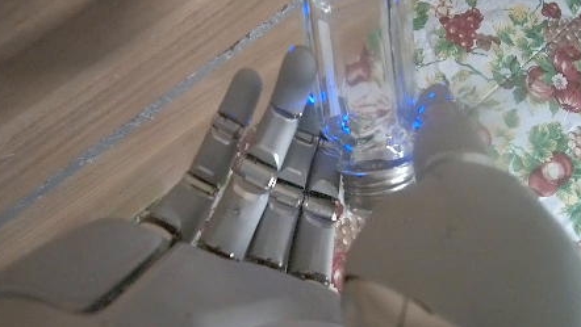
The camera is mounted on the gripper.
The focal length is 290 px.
i need the depth for the spot at pixel <97, 216>
[centimeters]
The camera is separated from the spot at pixel <97, 216> by 39.1 centimetres.
Checking: how far is the spot at pixel <573, 121> from my camera right now? [centimeters]
The spot at pixel <573, 121> has a depth from the camera of 54.9 centimetres.
Given the spot at pixel <480, 100> and the spot at pixel <176, 79>, return the one farther from the camera.
Comparing the spot at pixel <480, 100> with the spot at pixel <176, 79>, the object at greater depth is the spot at pixel <480, 100>.
